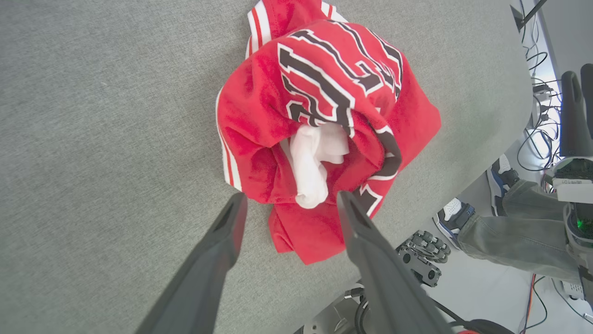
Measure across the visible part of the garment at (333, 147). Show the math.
Physical size ~ 12.4 cm
Edge pixels: (234, 71), (389, 189)
Size in pixels = sqrt((389 - 234)**2 + (189 - 71)**2) = 195 px
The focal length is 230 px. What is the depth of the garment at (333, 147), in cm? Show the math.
Distance = focal length * physical size / size in pixels = 230 * 12.4 / 195 = 14.6 cm
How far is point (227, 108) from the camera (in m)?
0.140
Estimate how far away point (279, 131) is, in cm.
14.3
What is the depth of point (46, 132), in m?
0.153
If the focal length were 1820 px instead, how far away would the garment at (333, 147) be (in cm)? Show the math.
Distance = focal length * physical size / size in pixels = 1820 * 12.4 / 195 = 115.7 cm
